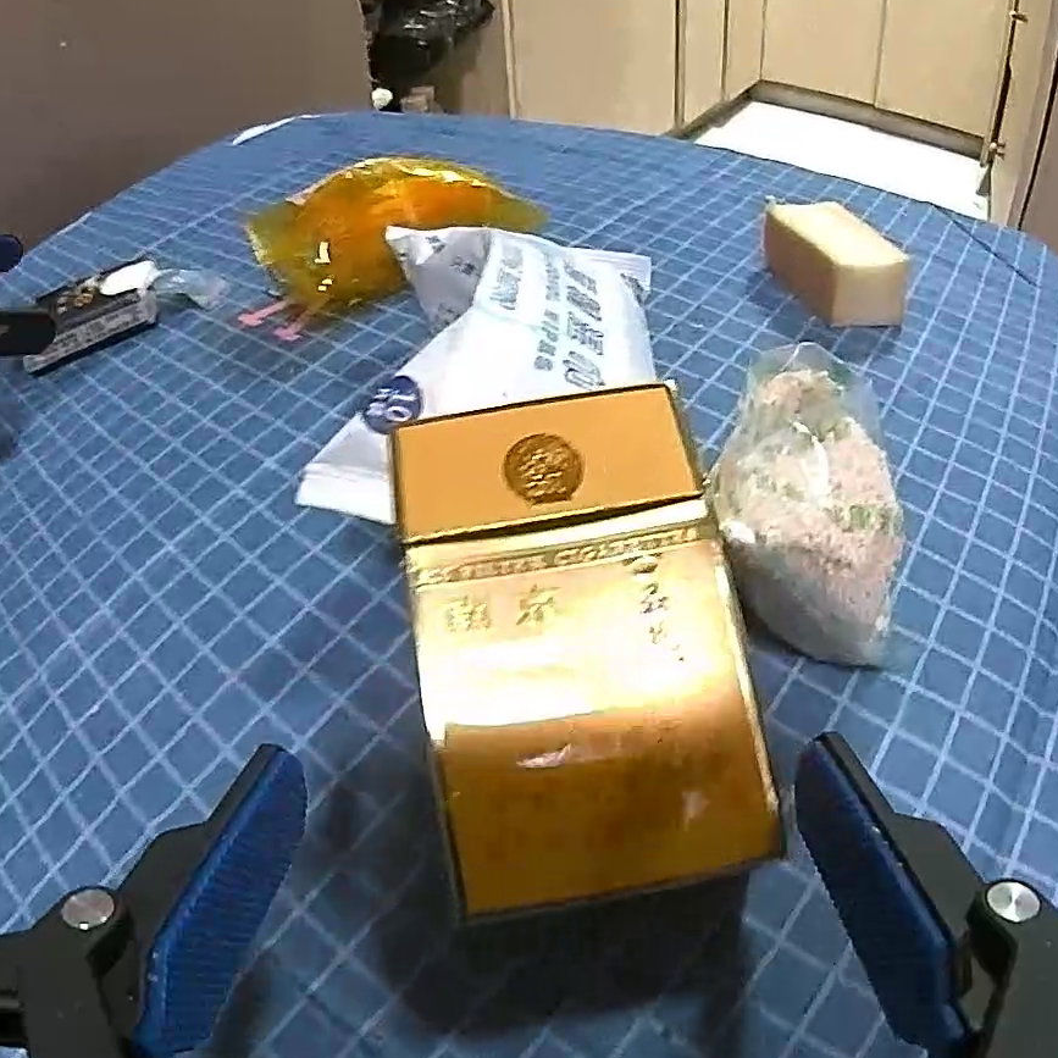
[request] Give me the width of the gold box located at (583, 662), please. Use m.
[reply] 0.054 m
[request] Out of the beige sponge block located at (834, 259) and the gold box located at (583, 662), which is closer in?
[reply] The gold box
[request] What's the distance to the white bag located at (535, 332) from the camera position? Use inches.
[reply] 6.5 in
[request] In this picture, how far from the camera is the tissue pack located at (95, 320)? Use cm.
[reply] 25.7 cm
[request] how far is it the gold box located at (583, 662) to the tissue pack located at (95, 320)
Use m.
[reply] 0.265 m
